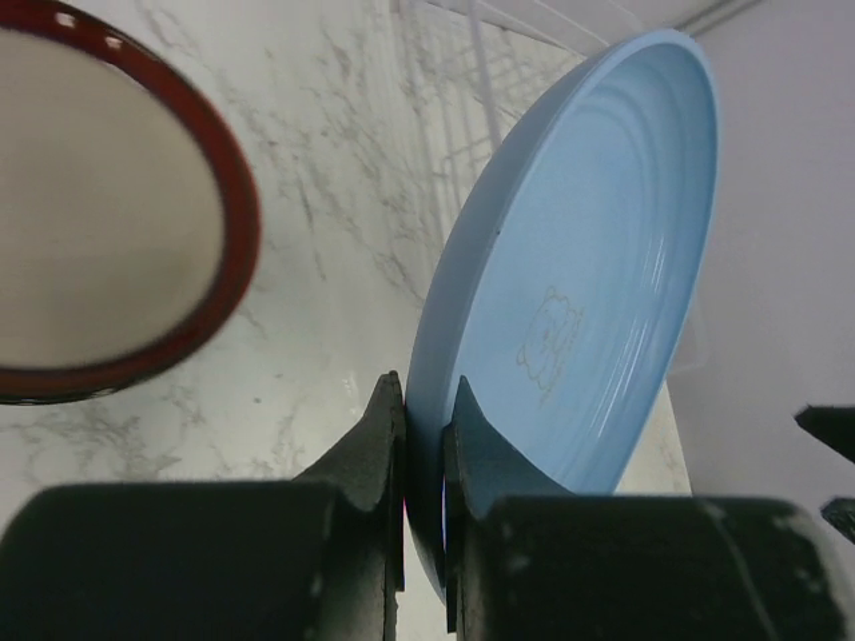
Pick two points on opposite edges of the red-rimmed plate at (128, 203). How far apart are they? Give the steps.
Physical size ~ 19.3 cm
Edges: (129, 39), (129, 385)
Apparent size = 385 - 39 = 346 px
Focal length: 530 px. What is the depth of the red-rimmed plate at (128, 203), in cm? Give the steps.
Distance = focal length * physical size / apparent size = 530 * 19.3 / 346 = 29.6 cm
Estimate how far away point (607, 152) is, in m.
0.178
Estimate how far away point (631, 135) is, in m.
0.181
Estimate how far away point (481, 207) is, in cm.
11.2
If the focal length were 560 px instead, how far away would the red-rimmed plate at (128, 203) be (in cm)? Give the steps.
Distance = focal length * physical size / apparent size = 560 * 19.3 / 346 = 31.2 cm
